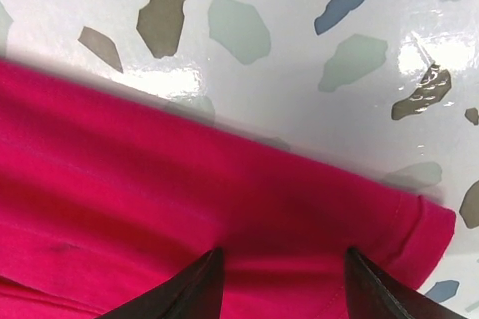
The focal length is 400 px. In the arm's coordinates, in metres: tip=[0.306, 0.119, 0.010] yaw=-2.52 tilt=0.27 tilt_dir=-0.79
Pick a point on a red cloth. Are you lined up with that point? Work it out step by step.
Red cloth: at (95, 193)
Going straight down, the gripper lands at: (283, 258)
Error right in the picture ≈ -0.067 m
Error up in the picture ≈ 0.026 m
Picture right, in the arm's axes = (cos(yaw), sin(yaw)) = (cos(-2.52), sin(-2.52)) = (-0.813, -0.582)
Picture up, in the arm's axes = (-sin(yaw), cos(yaw)) = (0.582, -0.813)
Move = error right * picture right + error up * picture up = -0.067 * (-0.813, -0.582) + 0.026 * (0.582, -0.813) = (0.070, 0.018) m
Goal = tip + move = (0.306, 0.119) + (0.070, 0.018) = (0.376, 0.137) m
Length of the move = sqrt(0.070^2 + 0.018^2) = 0.072 m
Lined up (within 0.02 m)? 0.072 >= 0.02, so no
